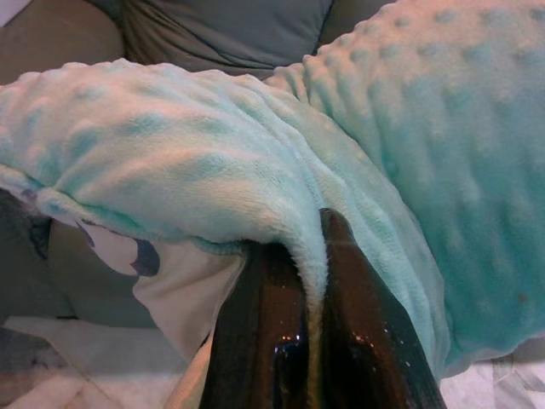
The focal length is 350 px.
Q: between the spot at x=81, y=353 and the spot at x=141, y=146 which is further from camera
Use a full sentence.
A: Between the spot at x=81, y=353 and the spot at x=141, y=146, the one lying at greater depth is the spot at x=81, y=353.
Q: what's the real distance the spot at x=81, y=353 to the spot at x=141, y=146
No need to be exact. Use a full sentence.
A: Between the spot at x=81, y=353 and the spot at x=141, y=146, the distance is 0.93 m.
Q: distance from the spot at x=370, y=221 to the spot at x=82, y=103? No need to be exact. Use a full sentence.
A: The distance separating the spot at x=370, y=221 and the spot at x=82, y=103 is roughly 0.10 m.
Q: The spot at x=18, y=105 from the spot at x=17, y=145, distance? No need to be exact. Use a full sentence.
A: The estimated distance from the spot at x=17, y=145 to the spot at x=18, y=105 is 0.02 m.
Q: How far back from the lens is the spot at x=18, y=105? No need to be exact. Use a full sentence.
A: The camera is separated from the spot at x=18, y=105 by 0.12 m.
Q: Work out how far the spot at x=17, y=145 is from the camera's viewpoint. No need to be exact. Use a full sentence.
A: From the lens, the spot at x=17, y=145 is about 0.11 m away.
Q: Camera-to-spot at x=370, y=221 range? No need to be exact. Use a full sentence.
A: The photo places the spot at x=370, y=221 at a depth of 0.11 m.
